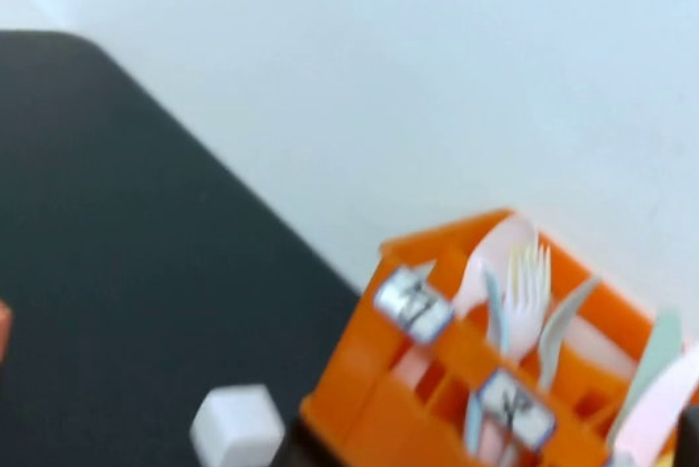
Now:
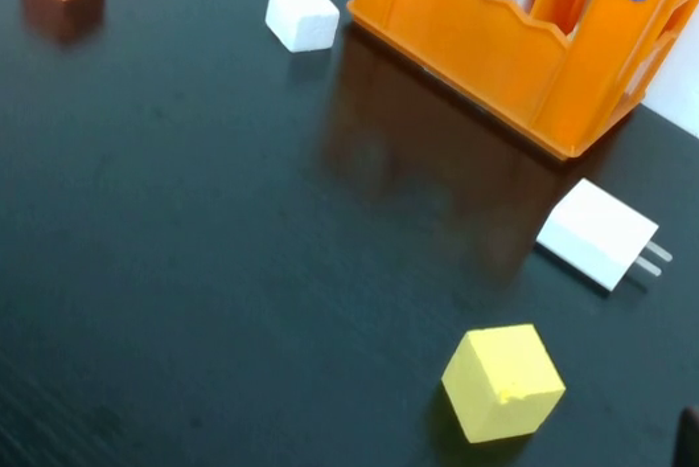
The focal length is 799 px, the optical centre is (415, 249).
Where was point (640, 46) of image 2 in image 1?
out of view
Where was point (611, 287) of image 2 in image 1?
out of view
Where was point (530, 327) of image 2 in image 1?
out of view
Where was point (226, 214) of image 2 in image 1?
out of view
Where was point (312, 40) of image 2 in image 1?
[243, 465]
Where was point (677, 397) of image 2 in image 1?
out of view
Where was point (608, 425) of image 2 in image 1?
out of view
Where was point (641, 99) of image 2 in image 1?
out of view
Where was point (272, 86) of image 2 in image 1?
out of view
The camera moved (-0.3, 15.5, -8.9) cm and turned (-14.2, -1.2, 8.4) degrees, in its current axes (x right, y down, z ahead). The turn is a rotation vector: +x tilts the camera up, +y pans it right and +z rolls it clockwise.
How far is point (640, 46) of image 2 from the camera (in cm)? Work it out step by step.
Same point in image 1: out of view, so can't triangulate
Estimated depth ~ 47.9 cm
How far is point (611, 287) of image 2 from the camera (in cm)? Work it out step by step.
Same point in image 1: out of view, so can't triangulate
Estimated depth ~ 44.3 cm
